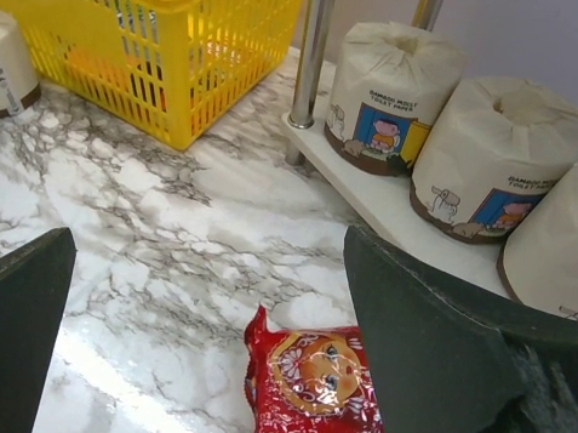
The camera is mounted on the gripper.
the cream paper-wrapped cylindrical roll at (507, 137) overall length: 14.9 centimetres
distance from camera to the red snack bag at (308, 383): 35.7 centimetres
